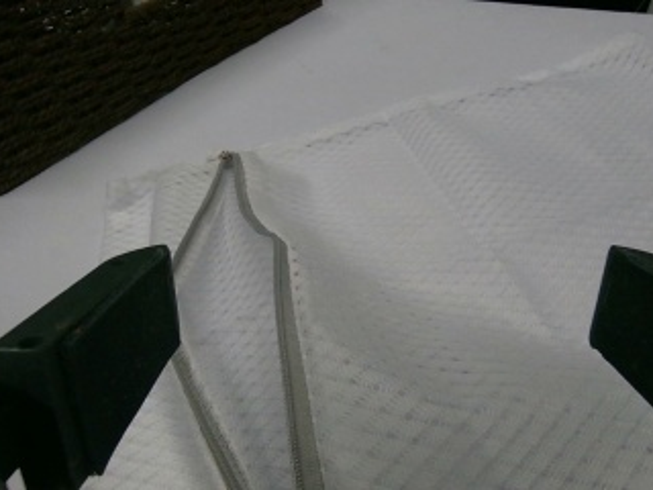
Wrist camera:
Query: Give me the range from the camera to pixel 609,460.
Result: 13.8 cm.
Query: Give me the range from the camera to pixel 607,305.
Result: 9.0 cm.
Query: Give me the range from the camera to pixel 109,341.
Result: 7.0 cm.
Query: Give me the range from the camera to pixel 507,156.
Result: 25.2 cm.
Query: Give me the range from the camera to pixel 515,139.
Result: 26.1 cm.
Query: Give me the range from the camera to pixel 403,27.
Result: 41.1 cm.
